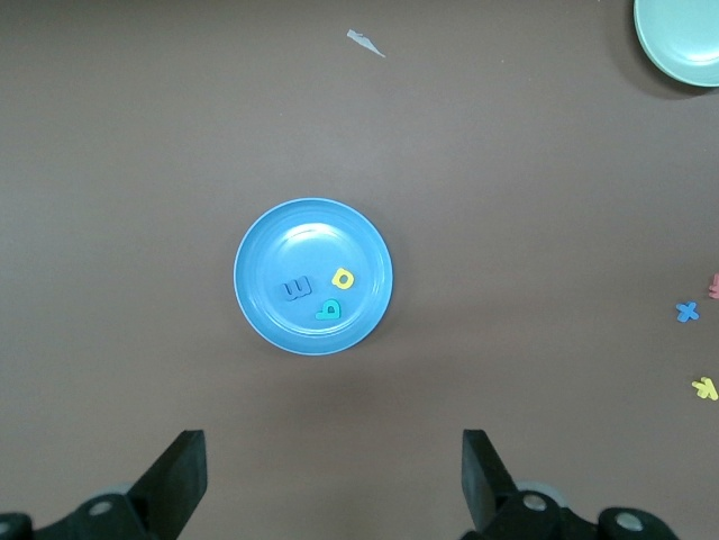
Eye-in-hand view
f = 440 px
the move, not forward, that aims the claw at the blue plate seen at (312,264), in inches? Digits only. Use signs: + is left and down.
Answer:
(+2.2, -1.6)
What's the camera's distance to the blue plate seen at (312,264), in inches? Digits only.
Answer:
22.0
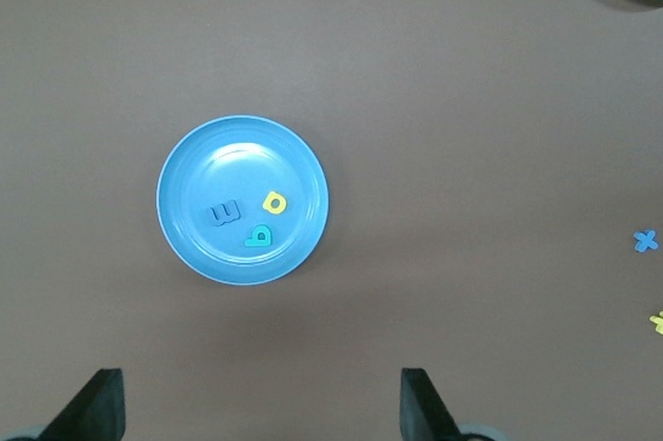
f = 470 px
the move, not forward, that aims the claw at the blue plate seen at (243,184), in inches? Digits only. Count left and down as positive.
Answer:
(+2.0, -1.9)
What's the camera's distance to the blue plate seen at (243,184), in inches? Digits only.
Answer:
22.0
